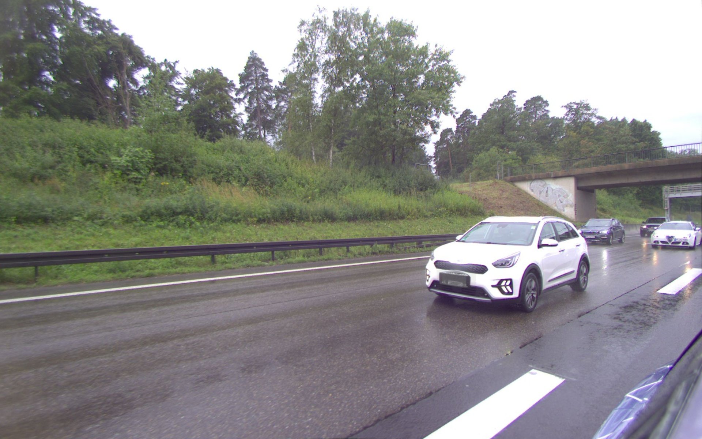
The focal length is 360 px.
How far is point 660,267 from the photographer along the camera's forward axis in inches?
431

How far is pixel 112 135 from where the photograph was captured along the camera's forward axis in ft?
54.4

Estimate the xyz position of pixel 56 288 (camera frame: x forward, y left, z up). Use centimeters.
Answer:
(781, 623, -151)

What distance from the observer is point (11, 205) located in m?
10.4

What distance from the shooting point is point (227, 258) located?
11503 millimetres

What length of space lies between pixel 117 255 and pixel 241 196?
645 centimetres

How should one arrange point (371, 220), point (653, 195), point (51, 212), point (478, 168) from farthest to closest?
point (653, 195) → point (478, 168) → point (371, 220) → point (51, 212)

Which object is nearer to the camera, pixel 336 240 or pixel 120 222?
pixel 120 222

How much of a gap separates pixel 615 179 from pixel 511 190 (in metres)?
8.83

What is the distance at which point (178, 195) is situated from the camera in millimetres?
14367

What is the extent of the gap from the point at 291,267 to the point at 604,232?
20.1 metres

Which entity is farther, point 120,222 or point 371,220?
point 371,220

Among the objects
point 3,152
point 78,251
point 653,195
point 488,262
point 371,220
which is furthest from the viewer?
point 653,195

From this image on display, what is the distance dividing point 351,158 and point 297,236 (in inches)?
587

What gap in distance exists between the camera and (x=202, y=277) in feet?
33.8

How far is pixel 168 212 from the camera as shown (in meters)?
12.7

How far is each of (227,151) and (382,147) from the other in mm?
12691

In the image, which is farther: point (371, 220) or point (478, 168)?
point (478, 168)

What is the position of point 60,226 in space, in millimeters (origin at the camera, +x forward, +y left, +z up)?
(10569, 8323, -322)

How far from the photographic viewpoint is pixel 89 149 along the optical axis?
1444 centimetres

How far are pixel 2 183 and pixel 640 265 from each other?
20544mm

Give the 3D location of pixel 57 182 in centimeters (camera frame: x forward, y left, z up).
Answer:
(1256, 1001, 110)

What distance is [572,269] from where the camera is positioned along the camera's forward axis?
23.2 ft
